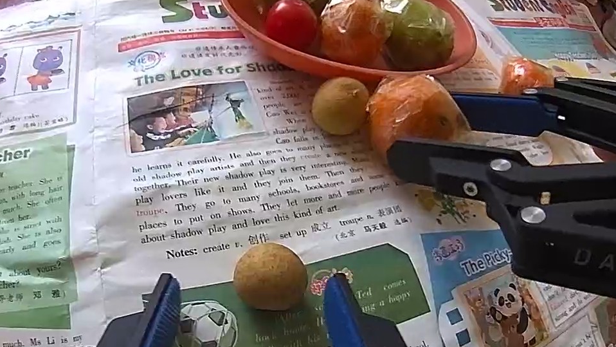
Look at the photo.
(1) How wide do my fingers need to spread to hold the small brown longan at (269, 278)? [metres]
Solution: 0.024 metres or so.
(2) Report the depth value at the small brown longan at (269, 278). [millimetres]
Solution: It's about 122 millimetres away.
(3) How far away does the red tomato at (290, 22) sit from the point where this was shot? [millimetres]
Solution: Depth: 186 millimetres.
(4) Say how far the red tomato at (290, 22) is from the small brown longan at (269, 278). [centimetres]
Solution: Around 13.0 centimetres, point to point.
